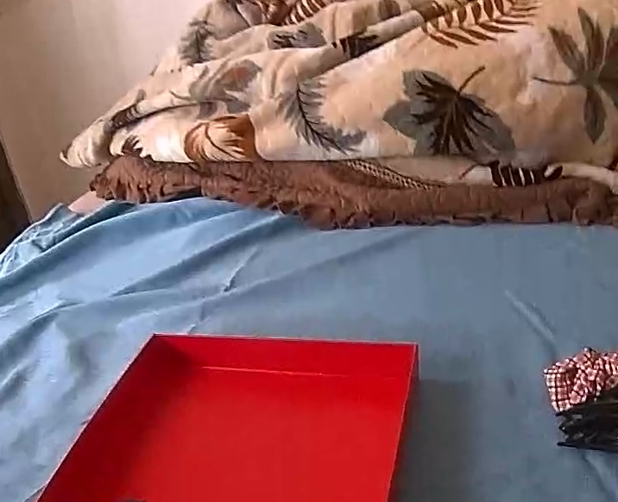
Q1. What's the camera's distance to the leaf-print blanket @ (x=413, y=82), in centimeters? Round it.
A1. The camera is 58 centimeters from the leaf-print blanket @ (x=413, y=82).

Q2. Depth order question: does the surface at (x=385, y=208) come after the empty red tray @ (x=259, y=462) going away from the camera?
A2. yep

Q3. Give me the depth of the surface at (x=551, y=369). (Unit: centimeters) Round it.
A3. Looks like 35 centimeters.

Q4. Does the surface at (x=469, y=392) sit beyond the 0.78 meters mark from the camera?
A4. nope

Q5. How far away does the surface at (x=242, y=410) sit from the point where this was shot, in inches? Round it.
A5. 16 inches from the camera.

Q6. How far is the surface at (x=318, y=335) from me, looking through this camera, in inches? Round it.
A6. Estimated at 19 inches.

